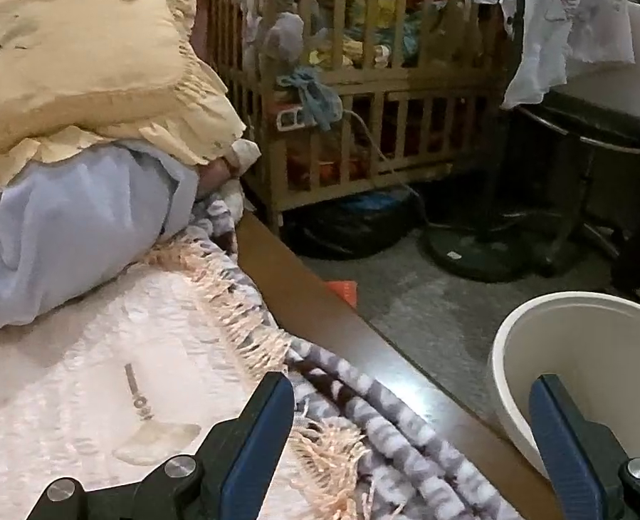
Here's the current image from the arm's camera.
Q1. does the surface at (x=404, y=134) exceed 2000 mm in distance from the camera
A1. No

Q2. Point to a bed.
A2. (x=61, y=452)

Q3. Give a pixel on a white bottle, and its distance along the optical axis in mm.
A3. Not in this picture

